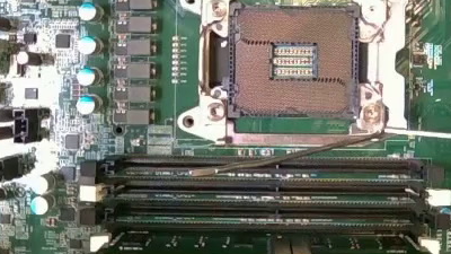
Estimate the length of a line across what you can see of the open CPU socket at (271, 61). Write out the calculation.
Real size ≈ 8.6 cm
Edges: (199, 61), (395, 61)
Size in the image = 395 − 199 = 196 px
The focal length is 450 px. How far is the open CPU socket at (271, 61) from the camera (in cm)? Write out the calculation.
Depth = focal length × real size / size in the image = 450 × 8.6 / 196 = 19.7 cm
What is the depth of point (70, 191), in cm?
20.4
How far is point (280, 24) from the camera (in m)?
0.20
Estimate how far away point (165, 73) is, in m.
0.20
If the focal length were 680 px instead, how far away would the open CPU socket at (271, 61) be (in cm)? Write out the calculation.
Depth = focal length × real size / size in the image = 680 × 8.6 / 196 = 29.8 cm
